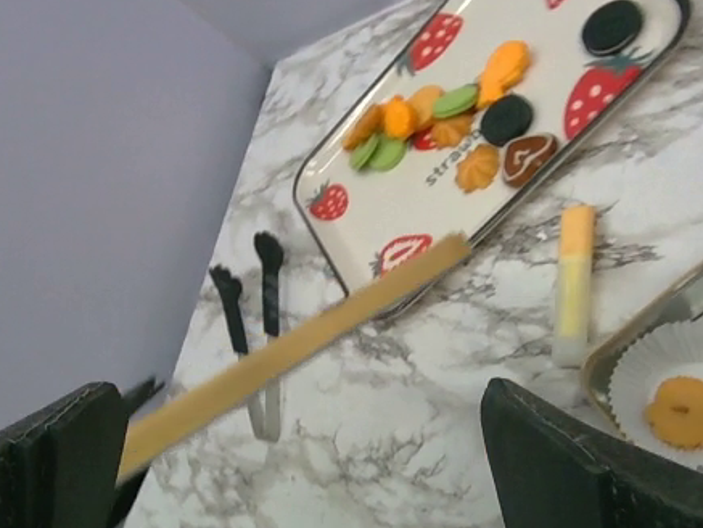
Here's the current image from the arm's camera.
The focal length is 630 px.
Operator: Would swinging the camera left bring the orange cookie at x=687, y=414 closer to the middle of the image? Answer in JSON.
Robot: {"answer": "no"}
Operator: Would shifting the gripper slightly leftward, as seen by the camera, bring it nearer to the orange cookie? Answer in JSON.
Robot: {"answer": "no"}
